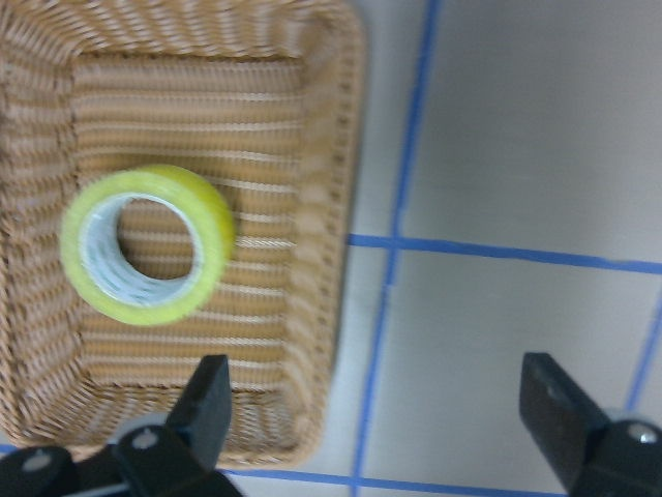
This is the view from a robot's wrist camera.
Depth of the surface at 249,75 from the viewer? about 35.5 cm
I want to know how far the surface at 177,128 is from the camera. about 36.5 cm
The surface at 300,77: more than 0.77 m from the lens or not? no
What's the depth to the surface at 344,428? about 44.5 cm
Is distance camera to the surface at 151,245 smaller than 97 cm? yes
